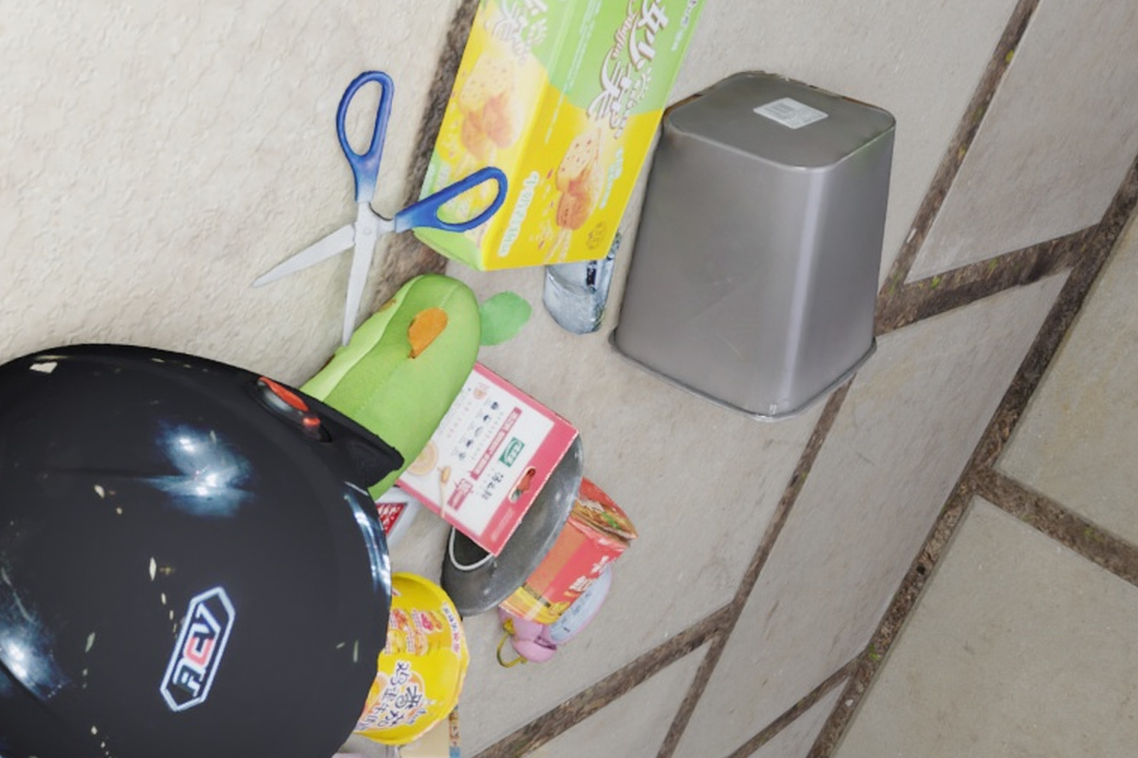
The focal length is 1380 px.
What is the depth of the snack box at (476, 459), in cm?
104.6
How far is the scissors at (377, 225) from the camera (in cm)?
84.0
